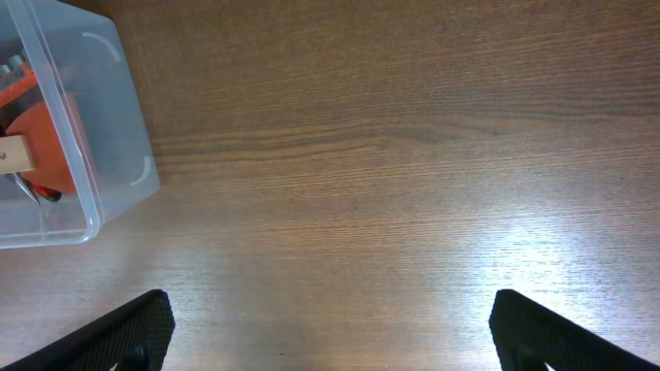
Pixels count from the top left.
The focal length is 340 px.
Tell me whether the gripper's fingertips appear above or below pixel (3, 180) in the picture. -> below
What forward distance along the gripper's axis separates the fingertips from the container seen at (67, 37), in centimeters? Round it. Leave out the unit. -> 19
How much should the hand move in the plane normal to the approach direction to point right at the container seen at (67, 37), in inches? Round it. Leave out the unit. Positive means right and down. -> [-8, -3]
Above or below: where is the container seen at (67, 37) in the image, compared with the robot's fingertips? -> above
